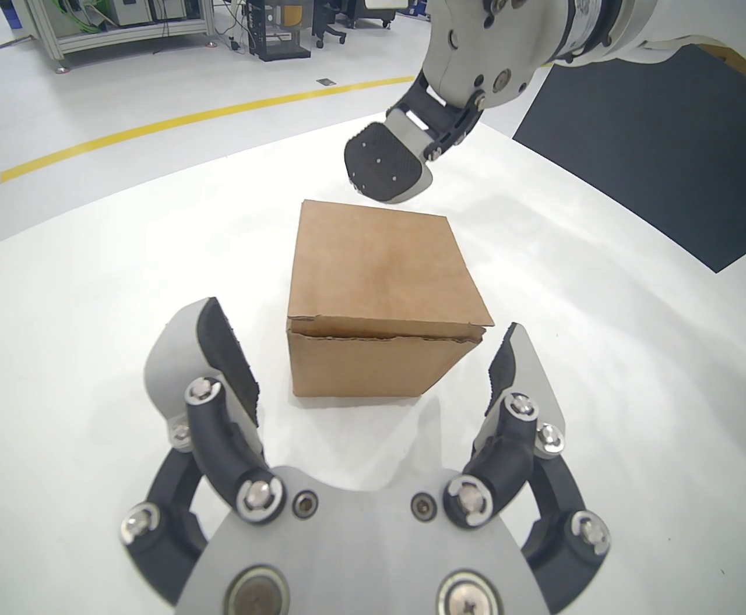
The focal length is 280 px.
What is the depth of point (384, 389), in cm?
17.2
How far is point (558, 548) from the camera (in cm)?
5.8
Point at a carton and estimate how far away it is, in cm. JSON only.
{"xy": [379, 291], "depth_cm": 11.2}
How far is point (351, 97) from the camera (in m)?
2.02
